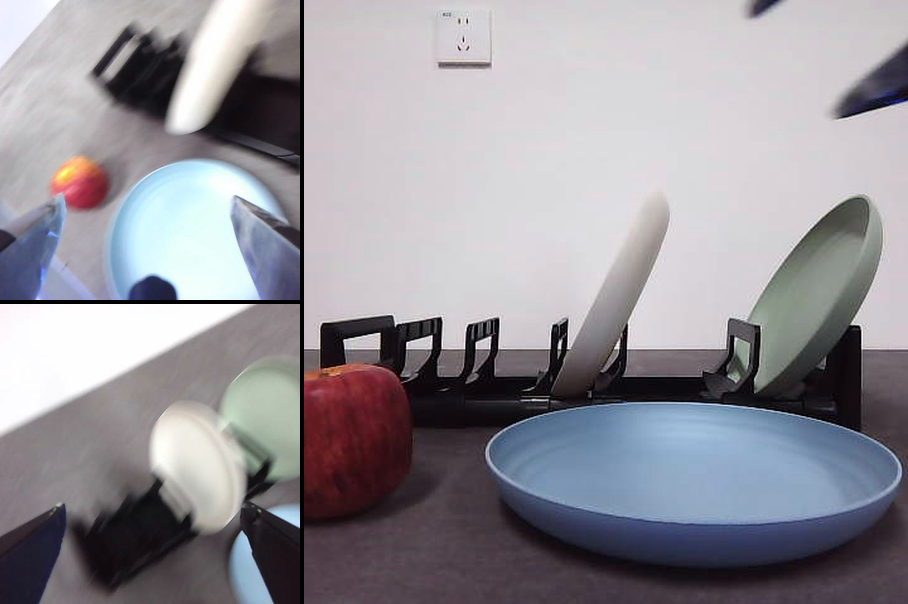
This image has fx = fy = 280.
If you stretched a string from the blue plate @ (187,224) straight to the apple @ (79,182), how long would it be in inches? 5.9 in.
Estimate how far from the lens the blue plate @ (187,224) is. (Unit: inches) 13.5 in.
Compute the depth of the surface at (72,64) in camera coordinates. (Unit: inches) 24.3 in.
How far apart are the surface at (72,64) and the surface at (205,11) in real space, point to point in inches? 11.7 in.
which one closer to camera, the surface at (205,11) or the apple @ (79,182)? The apple @ (79,182).
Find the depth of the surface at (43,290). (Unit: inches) 14.9 in.
